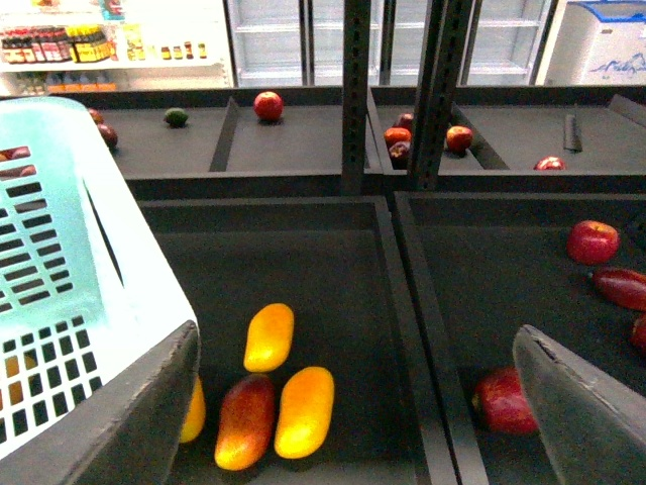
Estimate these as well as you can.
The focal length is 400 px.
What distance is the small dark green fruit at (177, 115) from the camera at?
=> 1.348 metres
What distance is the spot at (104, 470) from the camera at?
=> 0.063 metres
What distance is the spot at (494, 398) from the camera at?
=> 0.479 metres
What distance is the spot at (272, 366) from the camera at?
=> 0.569 metres
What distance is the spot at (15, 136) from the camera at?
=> 0.299 metres
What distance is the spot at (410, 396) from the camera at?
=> 0.496 metres
